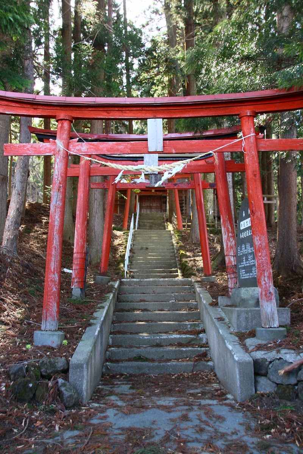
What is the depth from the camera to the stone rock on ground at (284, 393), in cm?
418.4
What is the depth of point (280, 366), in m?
4.270
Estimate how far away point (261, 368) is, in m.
4.414
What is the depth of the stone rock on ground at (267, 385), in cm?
434.8
